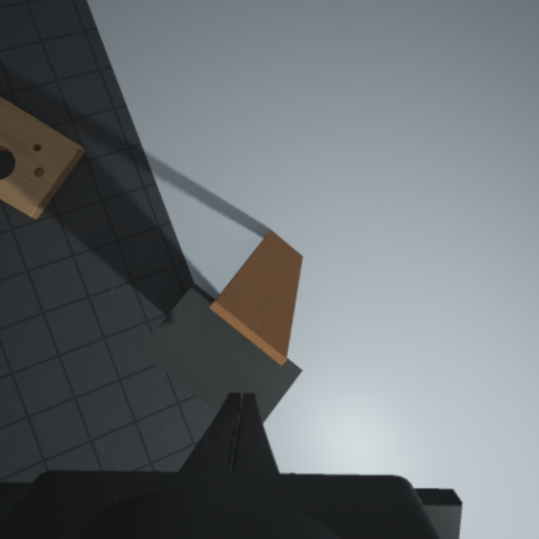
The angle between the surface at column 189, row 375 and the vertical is 90 deg.
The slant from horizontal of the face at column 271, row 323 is 65 deg.
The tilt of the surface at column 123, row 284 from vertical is 90 deg.
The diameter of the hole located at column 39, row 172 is 0.9 cm.
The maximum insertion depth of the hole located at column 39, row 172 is 0.7 cm.
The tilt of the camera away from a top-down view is 10 deg.
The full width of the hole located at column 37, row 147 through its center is 0.7 cm.
